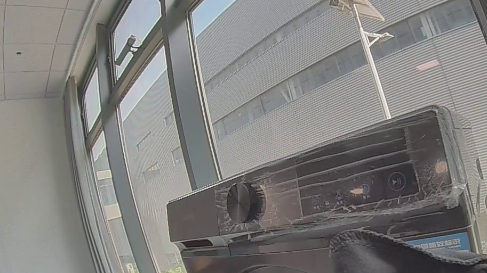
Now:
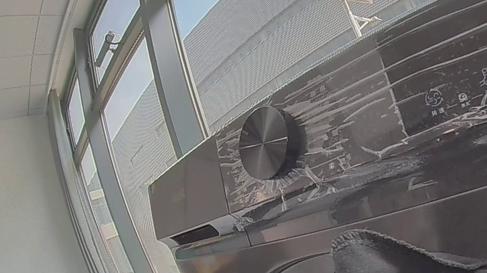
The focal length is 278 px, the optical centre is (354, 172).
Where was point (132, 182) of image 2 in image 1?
[137, 167]
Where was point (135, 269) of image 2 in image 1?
[134, 251]
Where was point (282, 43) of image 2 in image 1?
[283, 76]
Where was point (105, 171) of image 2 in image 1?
[115, 156]
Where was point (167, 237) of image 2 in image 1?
[177, 242]
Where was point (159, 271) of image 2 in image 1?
[156, 256]
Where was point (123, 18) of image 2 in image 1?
[145, 25]
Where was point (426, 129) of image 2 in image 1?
[312, 215]
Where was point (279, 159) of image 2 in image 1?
[247, 212]
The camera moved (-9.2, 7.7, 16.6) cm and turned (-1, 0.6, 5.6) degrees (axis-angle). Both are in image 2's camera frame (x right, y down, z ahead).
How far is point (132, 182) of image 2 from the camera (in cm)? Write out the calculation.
Same point in image 1: (137, 167)
Lens distortion: too large to triangulate
Depth by eye ≈ 176.5 cm
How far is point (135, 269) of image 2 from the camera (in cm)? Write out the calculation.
Same point in image 1: (134, 251)
Lens distortion: too large to triangulate
Depth by eye ≈ 187.8 cm
